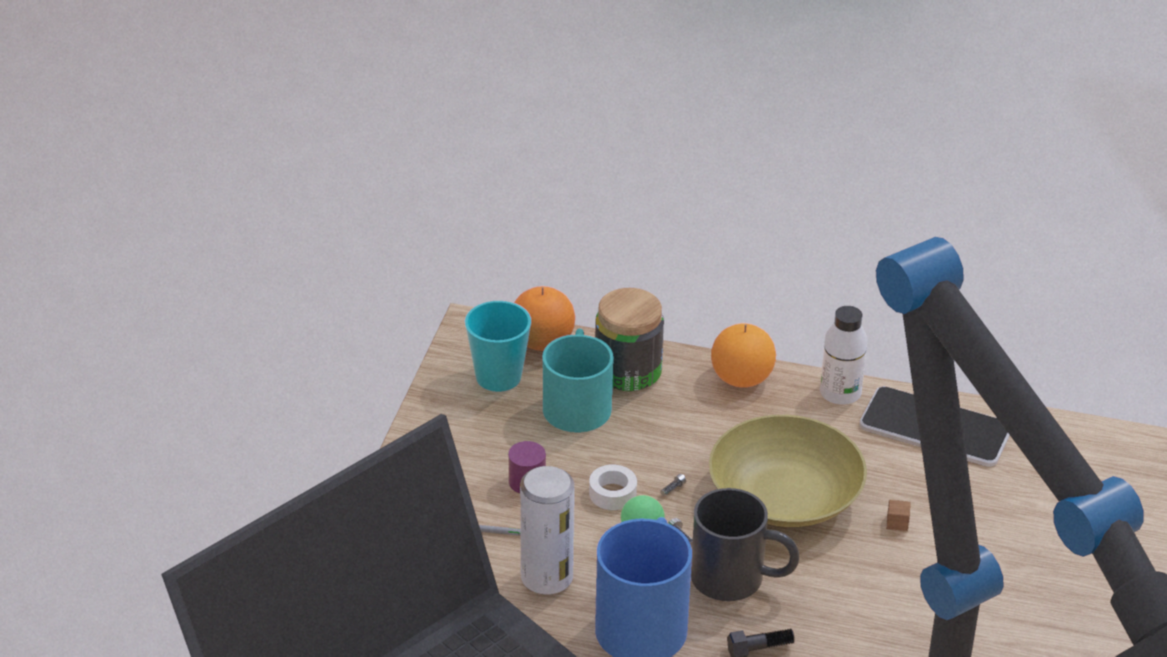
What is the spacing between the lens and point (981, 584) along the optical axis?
216.7cm

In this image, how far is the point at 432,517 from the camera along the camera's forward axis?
2328 mm

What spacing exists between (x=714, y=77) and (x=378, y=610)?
98.27 inches

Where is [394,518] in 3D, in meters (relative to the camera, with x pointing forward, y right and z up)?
(2.299, -0.181, -0.182)

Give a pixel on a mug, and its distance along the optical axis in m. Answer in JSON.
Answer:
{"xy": [577, 383], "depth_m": 2.555}

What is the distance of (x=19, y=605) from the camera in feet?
11.557

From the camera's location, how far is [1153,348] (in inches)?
158.19

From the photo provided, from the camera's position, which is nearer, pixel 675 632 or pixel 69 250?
pixel 675 632

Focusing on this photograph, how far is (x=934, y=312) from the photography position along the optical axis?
6.746 ft

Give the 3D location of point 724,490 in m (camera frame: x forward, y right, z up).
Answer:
(2.406, 0.142, -0.163)

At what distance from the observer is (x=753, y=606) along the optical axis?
94.52 inches

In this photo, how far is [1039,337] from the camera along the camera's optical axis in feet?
13.243

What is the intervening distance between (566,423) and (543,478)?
9.93 inches

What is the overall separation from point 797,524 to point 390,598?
0.432 m

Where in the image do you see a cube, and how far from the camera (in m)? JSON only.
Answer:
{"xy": [898, 515], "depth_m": 2.475}

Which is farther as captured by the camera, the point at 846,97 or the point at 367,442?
the point at 846,97

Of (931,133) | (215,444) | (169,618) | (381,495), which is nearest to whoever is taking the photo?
(381,495)

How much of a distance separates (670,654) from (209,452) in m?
1.599

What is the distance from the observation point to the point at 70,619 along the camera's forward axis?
11.493 ft
